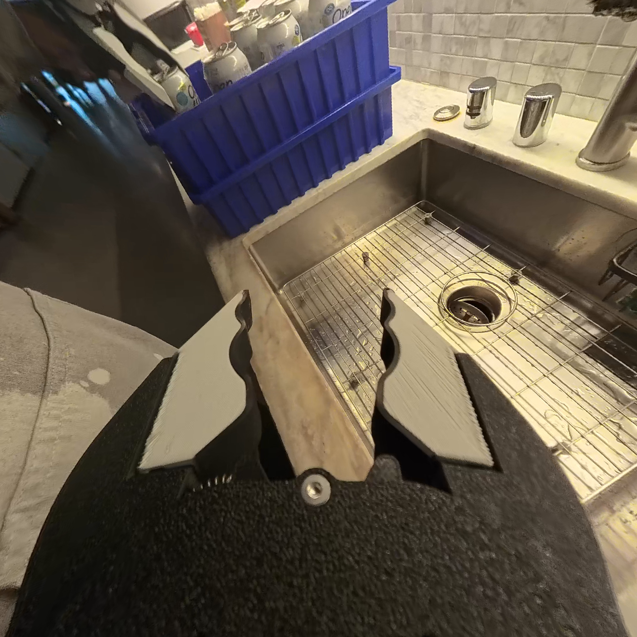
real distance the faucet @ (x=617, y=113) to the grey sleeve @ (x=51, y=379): 59.0 centimetres
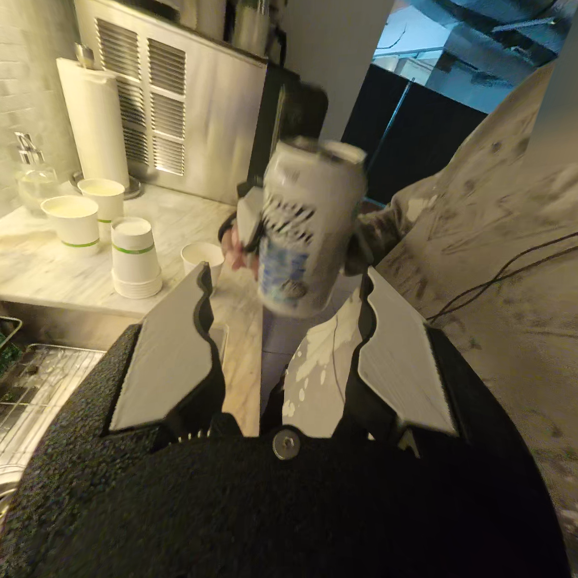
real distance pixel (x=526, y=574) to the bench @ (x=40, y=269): 71.6 centimetres
